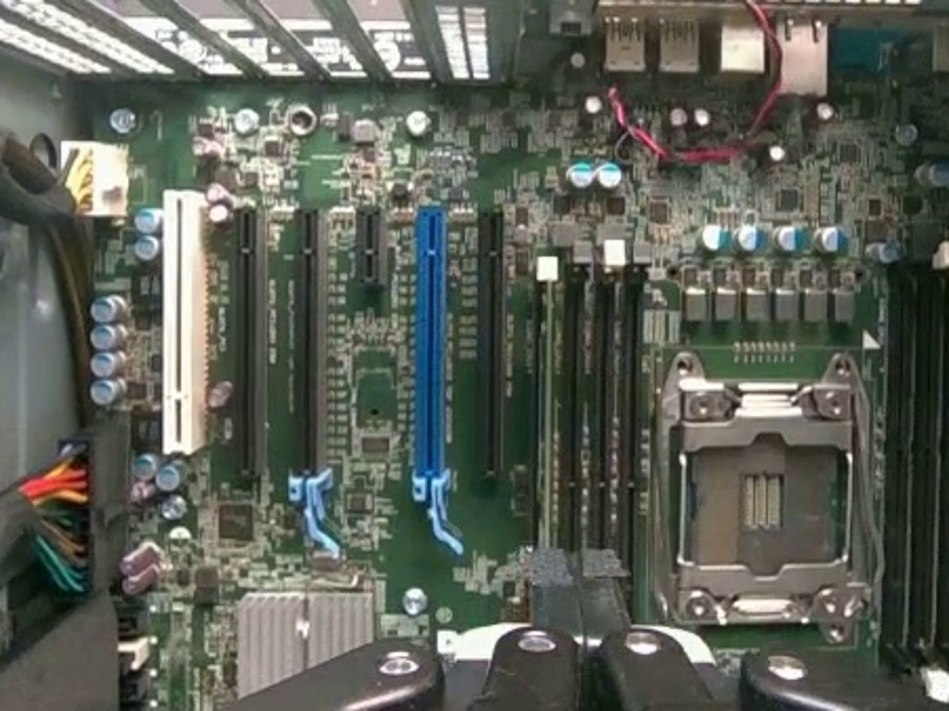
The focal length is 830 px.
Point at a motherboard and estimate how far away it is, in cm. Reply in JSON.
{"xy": [428, 335], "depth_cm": 27.7}
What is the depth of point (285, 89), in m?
0.28
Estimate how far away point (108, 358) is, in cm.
27.3
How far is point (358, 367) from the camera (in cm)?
28.5
